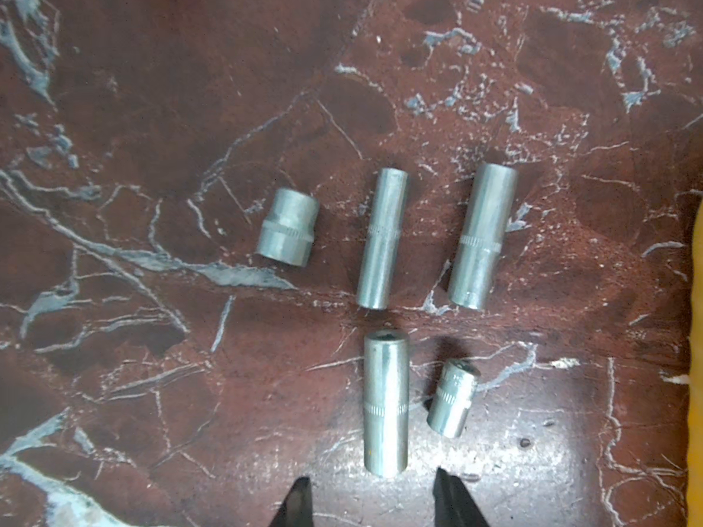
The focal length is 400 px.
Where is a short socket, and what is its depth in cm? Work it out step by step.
Location: (288, 226)
Edges: (264, 219), (313, 232)
Apparent span = sqrt((313 - 264)^2 + (232 - 219)^2) = 51 px
Actual span ≈ 1.7 cm
Depth = focal length * actual span / apparent span = 400 * 1.7 / 51 = 13.3 cm
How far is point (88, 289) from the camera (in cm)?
14.9
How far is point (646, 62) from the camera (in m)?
0.148
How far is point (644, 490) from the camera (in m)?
0.166
